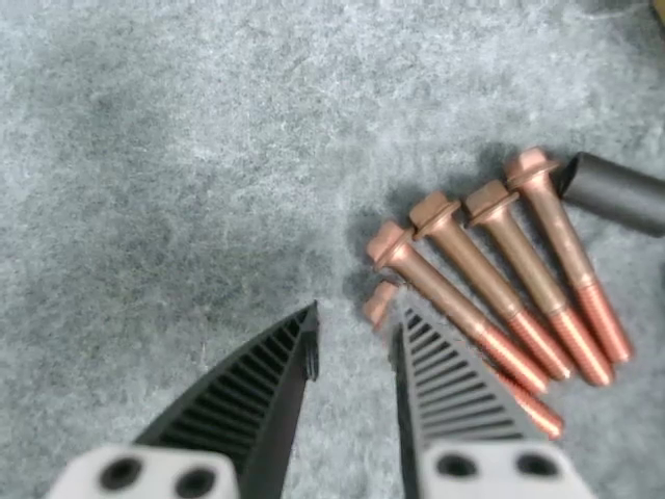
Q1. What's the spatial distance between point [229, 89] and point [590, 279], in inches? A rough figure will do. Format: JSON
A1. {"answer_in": 6}

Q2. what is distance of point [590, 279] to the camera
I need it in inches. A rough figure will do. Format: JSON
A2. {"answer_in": 6}

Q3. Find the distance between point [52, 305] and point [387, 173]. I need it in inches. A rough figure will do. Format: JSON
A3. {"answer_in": 5}

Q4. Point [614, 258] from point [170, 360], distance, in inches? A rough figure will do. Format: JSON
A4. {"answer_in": 6}

